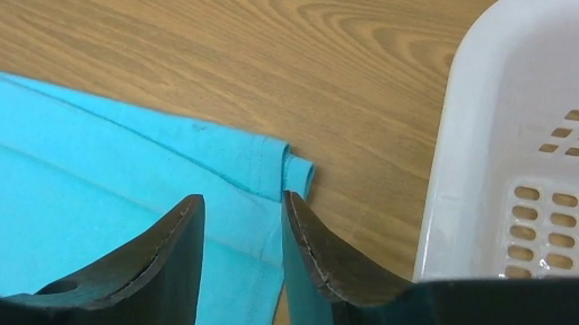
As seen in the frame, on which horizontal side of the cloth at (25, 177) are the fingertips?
right
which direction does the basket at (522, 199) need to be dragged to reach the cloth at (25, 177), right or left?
left
